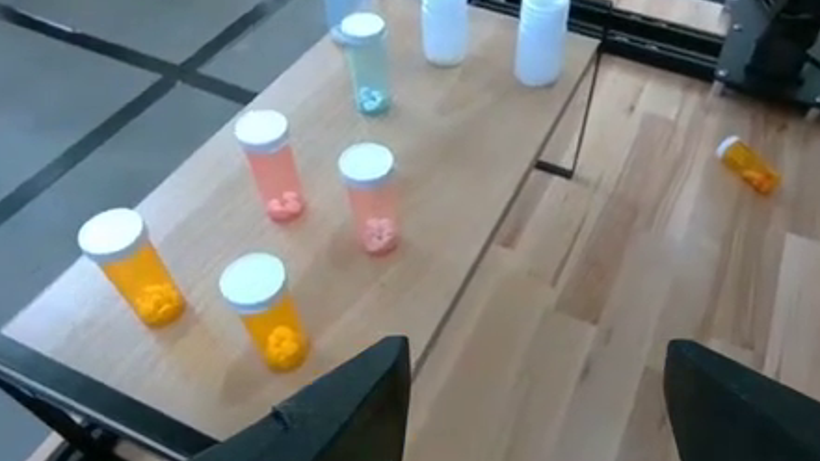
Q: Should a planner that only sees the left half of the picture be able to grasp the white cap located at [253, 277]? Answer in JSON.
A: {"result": "yes"}
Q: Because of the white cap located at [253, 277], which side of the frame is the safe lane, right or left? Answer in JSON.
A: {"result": "right"}
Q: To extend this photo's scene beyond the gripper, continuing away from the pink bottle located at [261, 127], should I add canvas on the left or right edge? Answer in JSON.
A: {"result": "right"}
